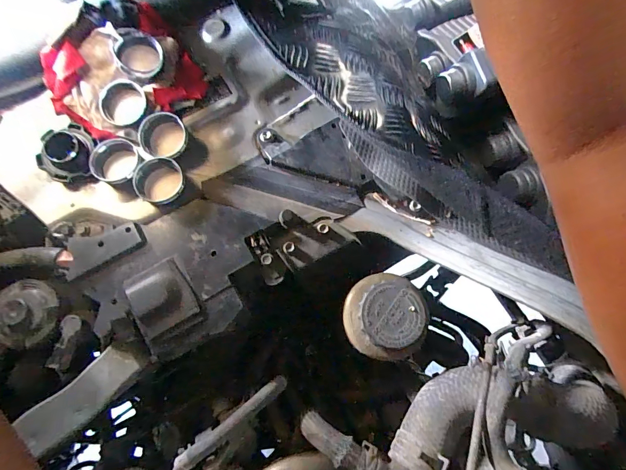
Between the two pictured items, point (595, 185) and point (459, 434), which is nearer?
point (595, 185)

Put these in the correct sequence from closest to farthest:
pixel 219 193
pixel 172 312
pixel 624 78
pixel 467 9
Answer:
1. pixel 624 78
2. pixel 172 312
3. pixel 219 193
4. pixel 467 9

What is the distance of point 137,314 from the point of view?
1.185 ft

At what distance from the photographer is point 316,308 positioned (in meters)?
0.503

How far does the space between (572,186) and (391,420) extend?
363 millimetres

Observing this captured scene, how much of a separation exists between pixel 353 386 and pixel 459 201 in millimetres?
268

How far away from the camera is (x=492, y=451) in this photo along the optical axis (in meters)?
0.294

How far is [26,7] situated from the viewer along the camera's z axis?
3.093 ft

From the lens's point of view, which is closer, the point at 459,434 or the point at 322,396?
the point at 459,434

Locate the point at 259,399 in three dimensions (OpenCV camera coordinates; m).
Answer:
(-0.053, 0.162, 0.364)

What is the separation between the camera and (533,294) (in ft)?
1.109

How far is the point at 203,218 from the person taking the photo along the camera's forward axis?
39.1 cm

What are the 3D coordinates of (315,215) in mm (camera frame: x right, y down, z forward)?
(3, -21, 399)

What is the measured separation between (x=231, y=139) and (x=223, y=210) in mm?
89

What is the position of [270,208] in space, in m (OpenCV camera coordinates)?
(-0.046, -0.029, 0.397)

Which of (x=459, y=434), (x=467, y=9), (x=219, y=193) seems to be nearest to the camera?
(x=459, y=434)

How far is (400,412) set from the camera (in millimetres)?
451

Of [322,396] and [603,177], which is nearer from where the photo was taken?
[603,177]

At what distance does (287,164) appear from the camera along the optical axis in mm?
404

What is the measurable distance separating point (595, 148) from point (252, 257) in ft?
0.953

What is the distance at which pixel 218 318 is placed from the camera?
1.191 ft

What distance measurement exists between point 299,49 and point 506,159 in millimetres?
339

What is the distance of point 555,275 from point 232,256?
309 millimetres
